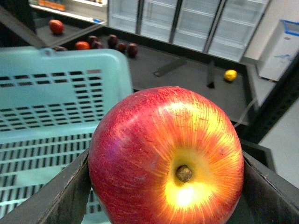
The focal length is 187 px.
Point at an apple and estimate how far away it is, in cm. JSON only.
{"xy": [154, 140], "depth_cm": 7.0}
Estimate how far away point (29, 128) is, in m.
0.400
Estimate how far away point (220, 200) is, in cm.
7.6
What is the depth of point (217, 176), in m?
0.077
